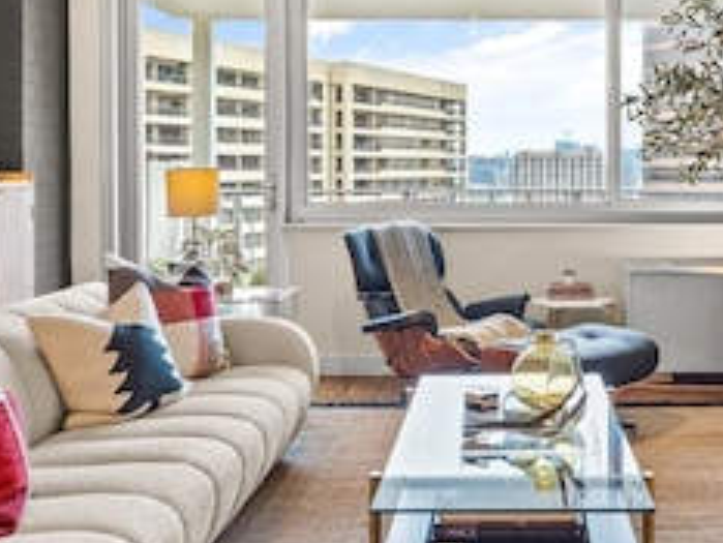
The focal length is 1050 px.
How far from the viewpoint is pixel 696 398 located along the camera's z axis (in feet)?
16.9

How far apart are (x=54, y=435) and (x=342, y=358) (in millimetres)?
2946

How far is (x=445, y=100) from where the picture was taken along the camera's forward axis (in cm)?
620

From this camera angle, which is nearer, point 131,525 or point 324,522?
point 131,525

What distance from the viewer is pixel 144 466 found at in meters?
2.87

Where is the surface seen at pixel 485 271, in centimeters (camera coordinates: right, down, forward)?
(73, 0, 608)

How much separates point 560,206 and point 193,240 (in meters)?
2.15

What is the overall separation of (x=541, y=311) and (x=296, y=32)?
84.8 inches

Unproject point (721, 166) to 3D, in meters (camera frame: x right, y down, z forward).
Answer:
(2.03, -0.59, 5.69)

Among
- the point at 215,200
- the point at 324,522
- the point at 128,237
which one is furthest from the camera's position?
the point at 128,237

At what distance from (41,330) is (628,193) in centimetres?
373

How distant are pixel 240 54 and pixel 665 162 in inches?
103

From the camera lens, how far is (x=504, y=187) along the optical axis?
244 inches

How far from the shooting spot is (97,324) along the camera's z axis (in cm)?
348

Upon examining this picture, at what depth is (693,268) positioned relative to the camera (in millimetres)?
5575

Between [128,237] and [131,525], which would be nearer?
[131,525]

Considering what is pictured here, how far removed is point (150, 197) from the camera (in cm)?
651

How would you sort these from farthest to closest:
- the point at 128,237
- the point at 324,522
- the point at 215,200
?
1. the point at 128,237
2. the point at 215,200
3. the point at 324,522

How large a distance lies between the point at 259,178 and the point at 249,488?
3.27 metres

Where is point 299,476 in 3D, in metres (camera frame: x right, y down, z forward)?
(-0.21, 0.74, 4.02)

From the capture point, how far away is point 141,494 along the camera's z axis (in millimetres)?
2690

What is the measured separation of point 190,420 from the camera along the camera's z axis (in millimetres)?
3324

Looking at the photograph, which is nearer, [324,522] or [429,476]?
[429,476]
